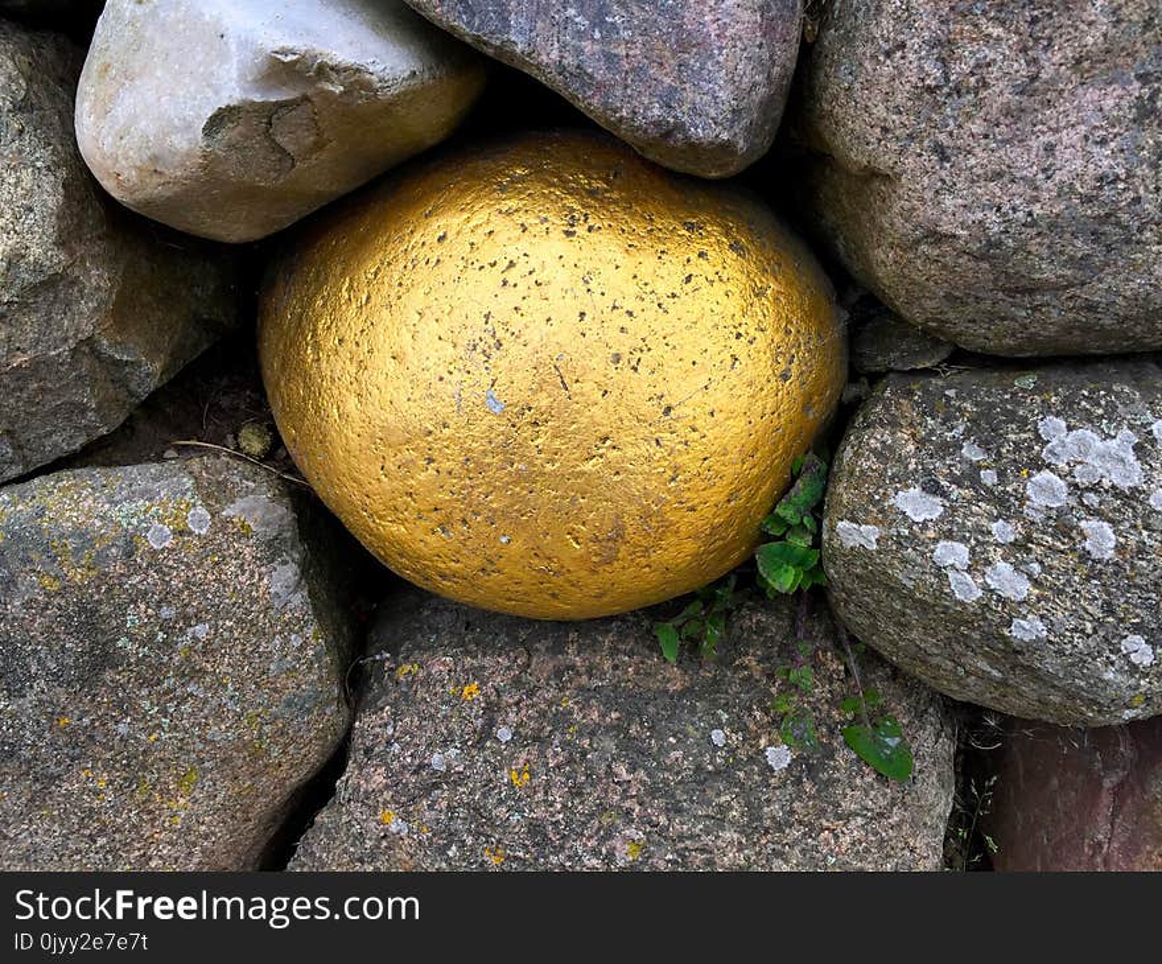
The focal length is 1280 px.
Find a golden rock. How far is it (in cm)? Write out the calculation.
Position in the image: (552, 375)
Opposite edges: (263, 359), (837, 387)
Size in pixels = √((837 - 263)² + (387 - 359)²) = 575 px
Actual size ≈ 25.2 cm
Distance = focal length × actual size / size in pixels = 1280 × 25.2 / 575 = 56.1 cm
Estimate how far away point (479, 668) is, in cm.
65.8
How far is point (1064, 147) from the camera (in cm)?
50.2
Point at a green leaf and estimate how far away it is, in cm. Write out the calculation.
Position in the image: (882, 748)
Opposite edges: (852, 724), (911, 771)
Size in pixels = √((911 - 852)² + (771 - 724)²) = 75 px
Actual size ≈ 3.8 cm
Distance = focal length × actual size / size in pixels = 1280 × 3.8 / 75 = 64.9 cm
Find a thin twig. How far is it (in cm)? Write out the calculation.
Position in the image: (243, 458)
Opposite edges: (173, 441), (309, 483)
Size in pixels = √((309 - 173)² + (483 - 441)²) = 142 px
Actual size ≈ 7.2 cm
Distance = focal length × actual size / size in pixels = 1280 × 7.2 / 142 = 64.9 cm
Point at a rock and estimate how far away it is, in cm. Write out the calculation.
Position in the image: (618, 753)
Opposite edges: (354, 742), (951, 758)
Size in pixels = √((951 - 354)² + (758 - 742)²) = 597 px
Actual size ≈ 30.0 cm
Distance = focal length × actual size / size in pixels = 1280 × 30.0 / 597 = 64.3 cm
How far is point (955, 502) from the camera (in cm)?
56.3
